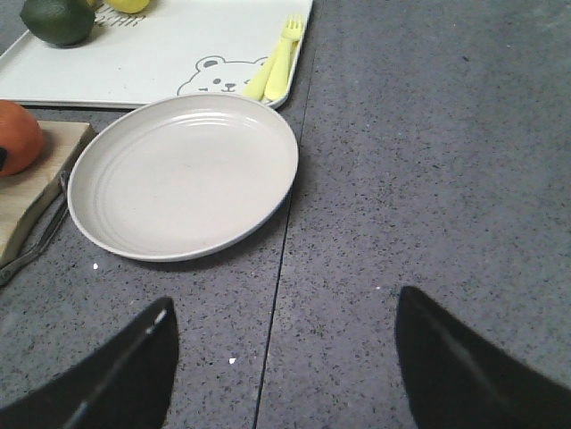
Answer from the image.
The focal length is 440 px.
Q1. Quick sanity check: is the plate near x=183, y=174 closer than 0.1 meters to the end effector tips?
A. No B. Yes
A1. A

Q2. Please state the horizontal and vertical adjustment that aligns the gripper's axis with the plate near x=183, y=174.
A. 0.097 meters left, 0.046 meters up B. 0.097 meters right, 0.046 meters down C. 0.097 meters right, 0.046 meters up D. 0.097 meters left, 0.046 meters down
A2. D

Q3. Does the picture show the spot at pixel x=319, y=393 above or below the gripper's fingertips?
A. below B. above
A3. A

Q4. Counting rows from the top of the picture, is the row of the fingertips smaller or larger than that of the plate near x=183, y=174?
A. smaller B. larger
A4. B

